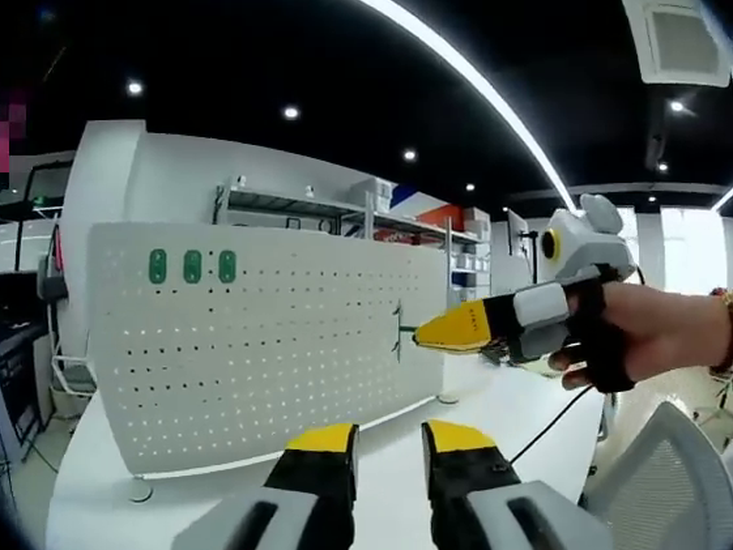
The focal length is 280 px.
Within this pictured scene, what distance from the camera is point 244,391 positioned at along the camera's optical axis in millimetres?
358

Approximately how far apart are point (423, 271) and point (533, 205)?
5681 millimetres

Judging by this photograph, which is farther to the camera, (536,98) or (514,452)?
(536,98)

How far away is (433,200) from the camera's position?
4.671m

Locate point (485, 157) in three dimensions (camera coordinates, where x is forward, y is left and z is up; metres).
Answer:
(3.718, -1.798, 1.852)

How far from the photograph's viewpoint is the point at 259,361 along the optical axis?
376mm

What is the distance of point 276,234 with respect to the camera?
1.306ft

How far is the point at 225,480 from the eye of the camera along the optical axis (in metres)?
0.290

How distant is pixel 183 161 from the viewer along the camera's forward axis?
218.5 centimetres

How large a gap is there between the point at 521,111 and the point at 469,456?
11.727 ft

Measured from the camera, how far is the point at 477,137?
3.217 m

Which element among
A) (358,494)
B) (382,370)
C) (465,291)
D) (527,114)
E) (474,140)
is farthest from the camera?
(465,291)

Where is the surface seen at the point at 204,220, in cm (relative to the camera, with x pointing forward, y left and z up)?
(236.4, 160.6, 56.2)

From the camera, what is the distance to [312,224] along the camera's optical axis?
10.425 feet

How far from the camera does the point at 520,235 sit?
6.466 feet

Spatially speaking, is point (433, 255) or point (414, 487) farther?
point (433, 255)

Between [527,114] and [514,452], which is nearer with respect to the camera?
[514,452]

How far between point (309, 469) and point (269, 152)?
330.4cm

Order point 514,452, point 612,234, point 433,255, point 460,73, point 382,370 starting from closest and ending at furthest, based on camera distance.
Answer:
point 612,234 < point 514,452 < point 382,370 < point 433,255 < point 460,73

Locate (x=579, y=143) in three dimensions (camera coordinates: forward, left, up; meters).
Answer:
(2.699, -2.940, 1.949)

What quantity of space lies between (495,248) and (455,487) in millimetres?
6039

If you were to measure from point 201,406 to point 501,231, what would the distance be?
6168 millimetres

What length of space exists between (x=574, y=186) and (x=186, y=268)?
5.733 metres
